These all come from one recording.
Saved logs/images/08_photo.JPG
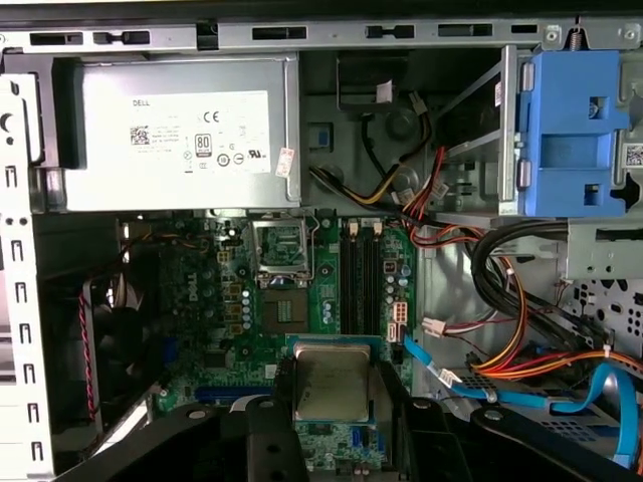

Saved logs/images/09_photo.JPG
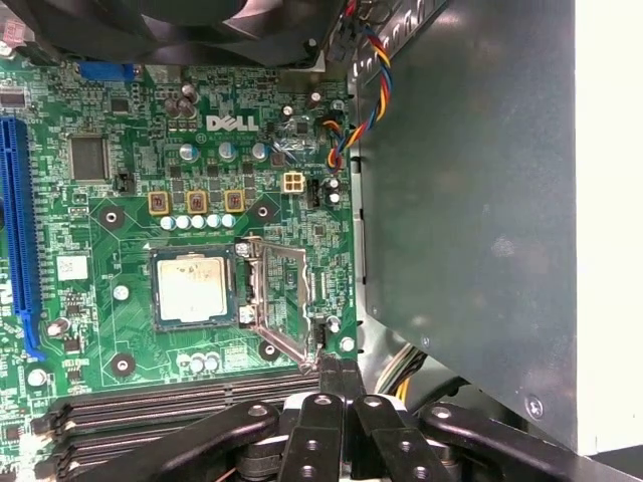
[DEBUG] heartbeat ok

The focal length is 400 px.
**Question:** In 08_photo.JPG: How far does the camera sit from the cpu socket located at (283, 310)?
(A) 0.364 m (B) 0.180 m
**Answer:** (A) 0.364 m

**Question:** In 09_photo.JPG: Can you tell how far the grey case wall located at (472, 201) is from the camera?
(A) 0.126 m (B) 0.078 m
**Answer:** (A) 0.126 m

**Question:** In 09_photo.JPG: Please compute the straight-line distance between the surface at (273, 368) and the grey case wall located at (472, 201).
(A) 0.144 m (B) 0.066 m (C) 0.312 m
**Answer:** (A) 0.144 m

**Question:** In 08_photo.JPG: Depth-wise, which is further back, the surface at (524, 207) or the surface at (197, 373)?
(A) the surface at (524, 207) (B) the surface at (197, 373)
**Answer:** (B) the surface at (197, 373)

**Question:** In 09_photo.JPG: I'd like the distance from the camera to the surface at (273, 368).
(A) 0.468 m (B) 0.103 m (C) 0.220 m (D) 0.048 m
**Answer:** (C) 0.220 m

